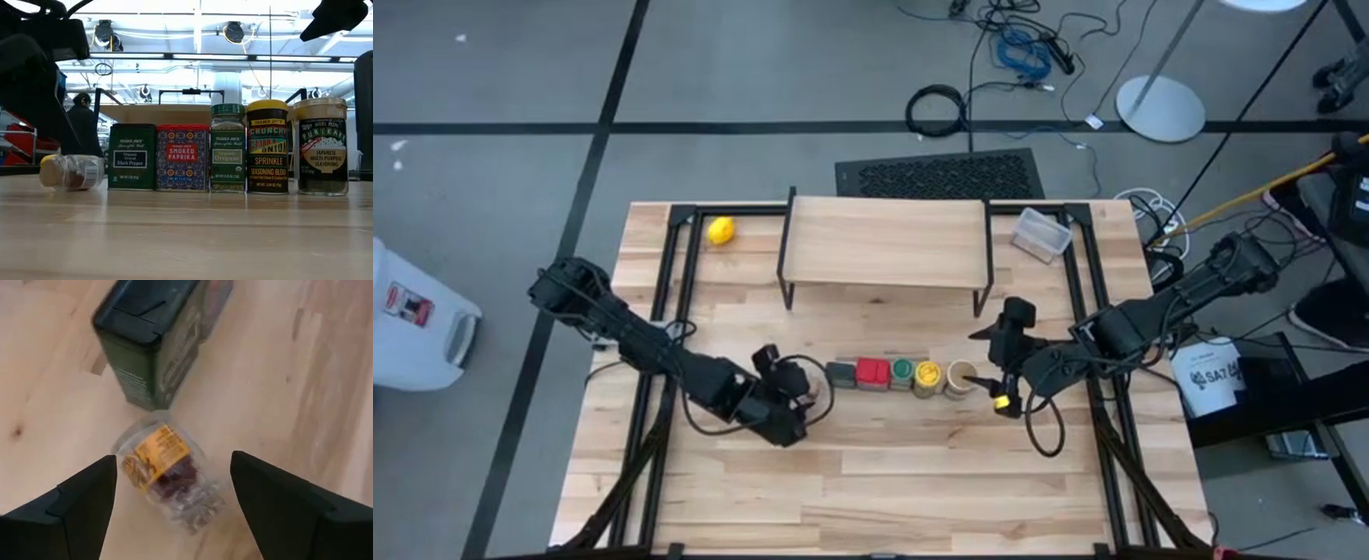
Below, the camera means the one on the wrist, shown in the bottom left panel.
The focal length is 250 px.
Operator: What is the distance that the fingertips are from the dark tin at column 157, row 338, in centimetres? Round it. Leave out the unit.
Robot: 5
